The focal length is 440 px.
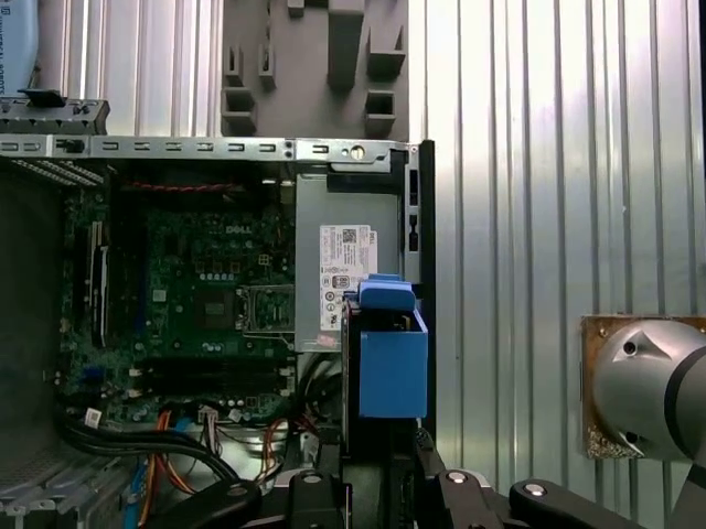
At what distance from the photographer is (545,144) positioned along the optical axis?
501mm

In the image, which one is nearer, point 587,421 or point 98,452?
point 98,452

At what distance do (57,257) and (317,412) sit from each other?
0.310m

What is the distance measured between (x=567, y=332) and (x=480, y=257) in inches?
5.14

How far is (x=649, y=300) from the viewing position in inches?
19.51

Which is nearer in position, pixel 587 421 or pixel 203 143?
pixel 203 143

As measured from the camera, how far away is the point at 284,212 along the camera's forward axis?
1.519ft

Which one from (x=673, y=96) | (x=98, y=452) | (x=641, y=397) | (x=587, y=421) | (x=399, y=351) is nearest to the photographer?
(x=399, y=351)

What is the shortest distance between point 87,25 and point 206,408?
1.434 ft

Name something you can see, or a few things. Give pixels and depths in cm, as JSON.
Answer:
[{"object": "grey arm joint", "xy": [651, 387], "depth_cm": 41.2}]

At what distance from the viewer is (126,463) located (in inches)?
15.39

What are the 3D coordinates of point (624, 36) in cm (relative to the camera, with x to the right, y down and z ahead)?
(32.4, -27.8, 51.4)

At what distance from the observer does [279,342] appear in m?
0.456

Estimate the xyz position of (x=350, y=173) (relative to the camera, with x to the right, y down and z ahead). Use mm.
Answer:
(-2, -69, 316)

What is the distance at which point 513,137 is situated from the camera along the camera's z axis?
0.500m

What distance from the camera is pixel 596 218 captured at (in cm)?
49.9

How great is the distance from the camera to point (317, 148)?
12.28 inches

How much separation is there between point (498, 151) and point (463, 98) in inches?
2.86
